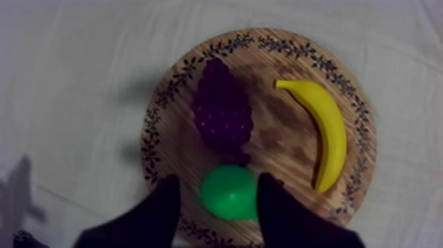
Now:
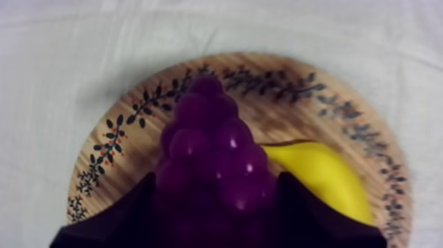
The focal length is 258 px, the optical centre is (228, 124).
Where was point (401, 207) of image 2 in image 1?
[367, 131]
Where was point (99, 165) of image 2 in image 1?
[175, 88]
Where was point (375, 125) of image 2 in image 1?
[346, 76]
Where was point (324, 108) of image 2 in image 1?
[314, 63]
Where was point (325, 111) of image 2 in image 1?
[316, 64]
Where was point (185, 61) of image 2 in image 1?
[235, 30]
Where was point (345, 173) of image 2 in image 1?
[326, 96]
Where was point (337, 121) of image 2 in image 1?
[322, 70]
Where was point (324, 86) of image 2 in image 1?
[314, 50]
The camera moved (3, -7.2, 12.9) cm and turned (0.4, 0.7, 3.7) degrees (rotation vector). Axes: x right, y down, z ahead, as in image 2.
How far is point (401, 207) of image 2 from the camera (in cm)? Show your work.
Same point in image 1: (367, 131)
Lens distortion: too large to triangulate
Depth by eye ≈ 17.6 cm
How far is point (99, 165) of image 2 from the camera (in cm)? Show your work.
Same point in image 1: (175, 88)
Lens distortion: too large to triangulate
Depth by eye ≈ 18.6 cm
